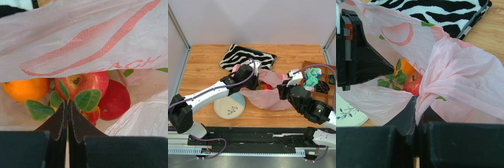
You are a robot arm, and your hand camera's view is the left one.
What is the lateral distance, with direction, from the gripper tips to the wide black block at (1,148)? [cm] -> left by 1.2
